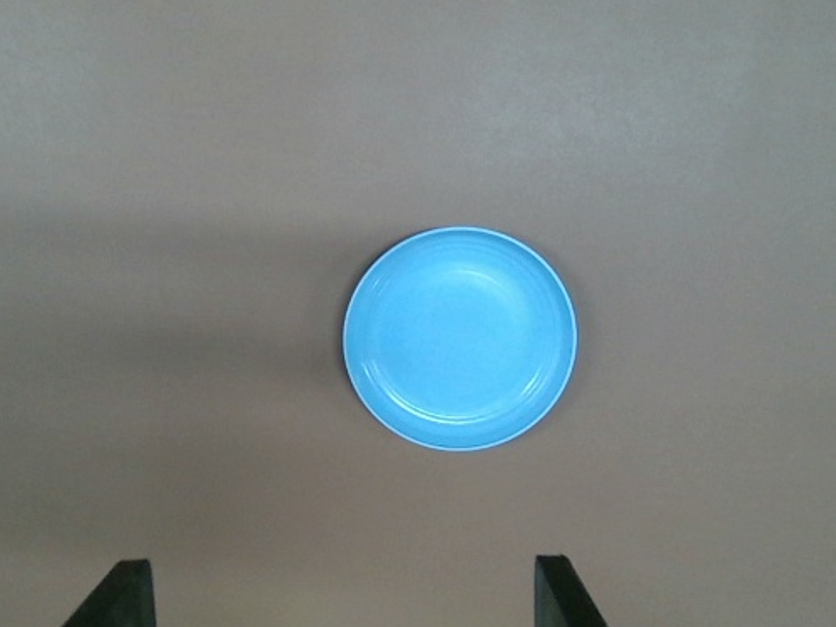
- On which side, left or right, of the fingers is the blue plate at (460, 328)? Tell me briefly.
- Right for the blue plate.
- Along the line the hand is pointing, how far ahead of the fingertips does the blue plate lie? A rough figure will do. Tell me briefly.
- Around 0.40 m to go.
- To line the tool tip up with the blue plate, do you move up or down in the image? Tell me briefly.
- Up from the camera's view.
